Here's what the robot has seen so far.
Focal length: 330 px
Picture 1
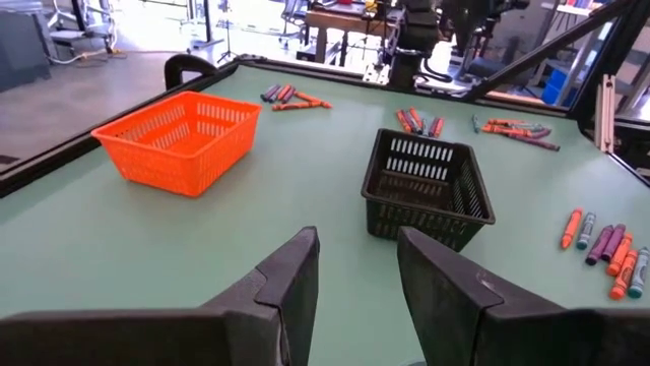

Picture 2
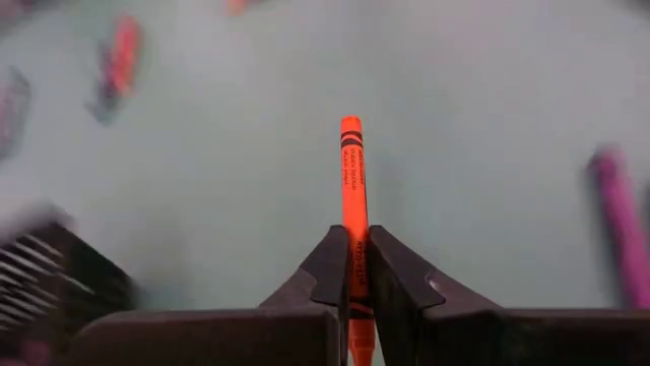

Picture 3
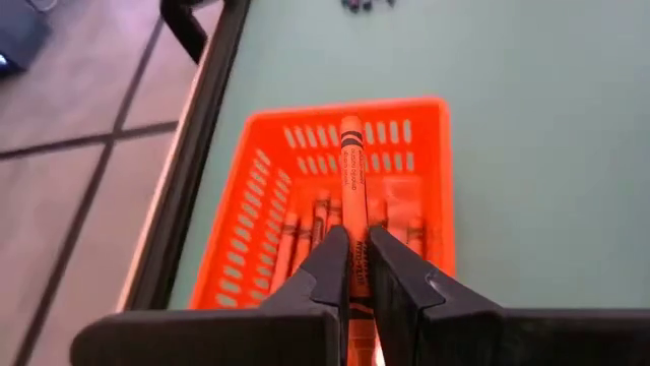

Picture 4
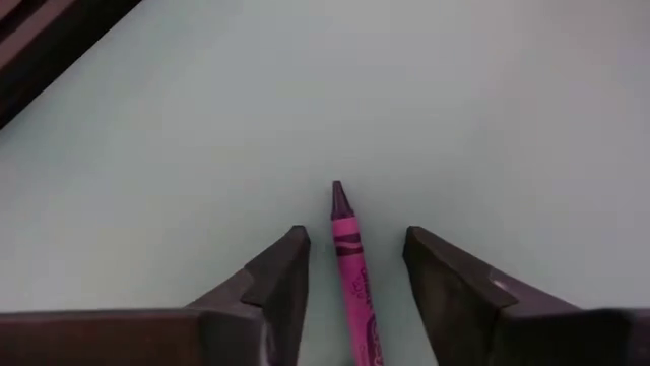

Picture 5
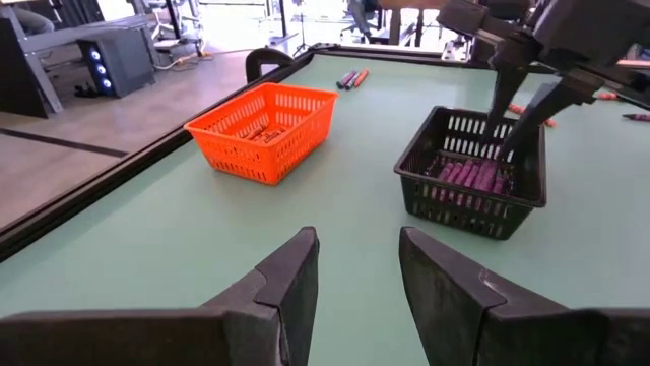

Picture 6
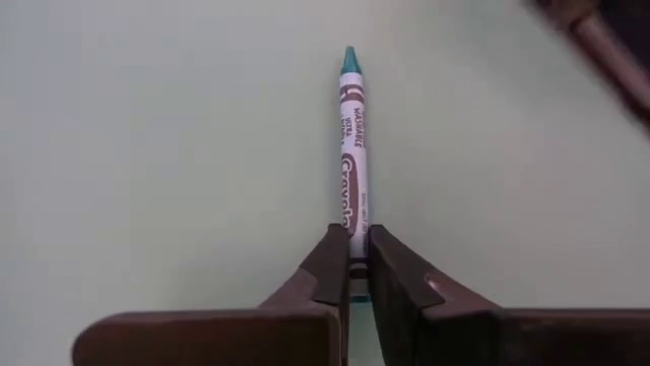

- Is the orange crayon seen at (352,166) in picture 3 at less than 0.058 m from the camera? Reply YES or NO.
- NO
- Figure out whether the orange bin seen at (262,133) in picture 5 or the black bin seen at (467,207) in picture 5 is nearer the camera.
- the black bin
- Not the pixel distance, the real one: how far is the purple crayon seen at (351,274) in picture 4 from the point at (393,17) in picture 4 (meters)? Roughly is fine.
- 0.09 m
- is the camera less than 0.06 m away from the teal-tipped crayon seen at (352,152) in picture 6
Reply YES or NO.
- NO
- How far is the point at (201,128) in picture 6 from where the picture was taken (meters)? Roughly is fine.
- 0.13 m
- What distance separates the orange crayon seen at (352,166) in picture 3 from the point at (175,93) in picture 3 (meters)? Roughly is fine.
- 1.61 m
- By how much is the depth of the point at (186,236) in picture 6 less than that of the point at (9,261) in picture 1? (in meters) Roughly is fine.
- 0.16 m
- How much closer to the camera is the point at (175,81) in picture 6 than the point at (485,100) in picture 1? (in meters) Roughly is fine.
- 0.64 m
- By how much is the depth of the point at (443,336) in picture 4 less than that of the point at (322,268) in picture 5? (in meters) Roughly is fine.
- 0.19 m
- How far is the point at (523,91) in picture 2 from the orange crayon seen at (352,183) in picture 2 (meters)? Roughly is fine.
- 0.14 m
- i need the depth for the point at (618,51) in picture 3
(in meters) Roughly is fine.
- 0.22 m
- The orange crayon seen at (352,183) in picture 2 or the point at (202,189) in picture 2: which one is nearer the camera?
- the orange crayon seen at (352,183) in picture 2
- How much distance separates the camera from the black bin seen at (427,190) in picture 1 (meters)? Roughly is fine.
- 0.42 m
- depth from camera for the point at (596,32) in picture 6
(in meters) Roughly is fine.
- 0.12 m
